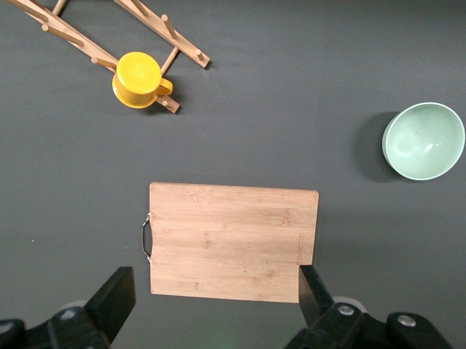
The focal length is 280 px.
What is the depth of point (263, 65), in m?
0.525
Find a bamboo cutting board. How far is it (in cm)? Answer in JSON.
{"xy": [228, 243], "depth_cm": 57.3}
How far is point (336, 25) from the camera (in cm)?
51.0
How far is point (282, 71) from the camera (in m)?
0.526
